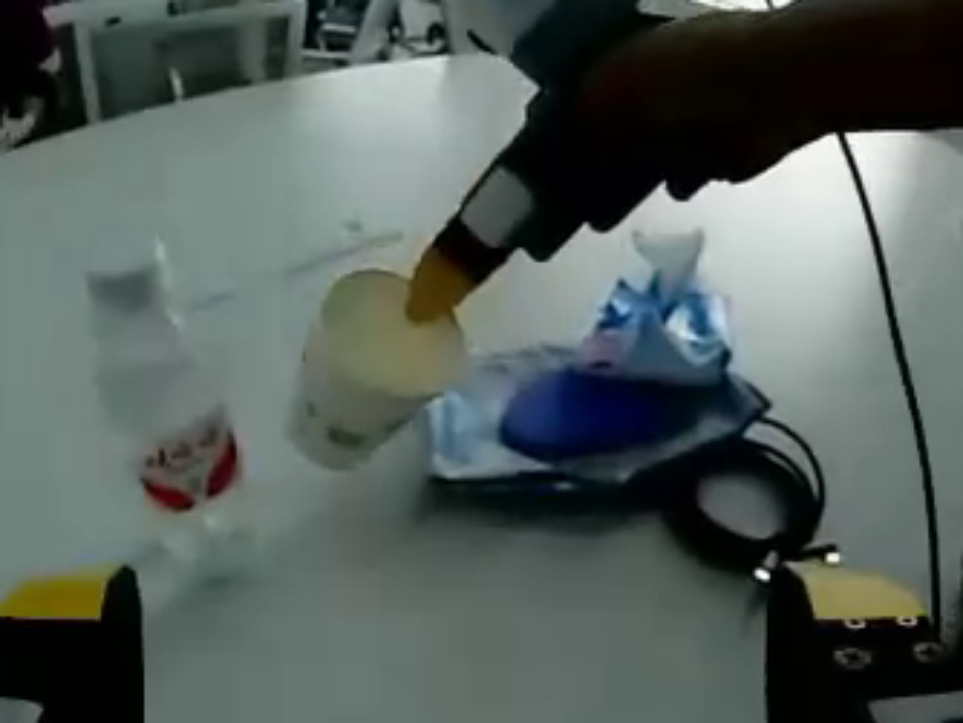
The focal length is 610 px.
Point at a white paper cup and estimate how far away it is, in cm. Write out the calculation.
Position in the image: (376, 364)
Endpoints: (315, 324), (407, 415)
Size in the image = sqrt((407 - 315)^2 + (415 - 324)^2) = 129 px
Physical size: about 5.0 cm
Distance = focal length * physical size / size in the image = 610 * 5.0 / 129 = 23.6 cm
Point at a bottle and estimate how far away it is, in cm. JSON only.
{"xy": [162, 407], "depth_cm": 19.8}
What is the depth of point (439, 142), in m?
0.721
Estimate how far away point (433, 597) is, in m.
0.272
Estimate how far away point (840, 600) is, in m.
0.082
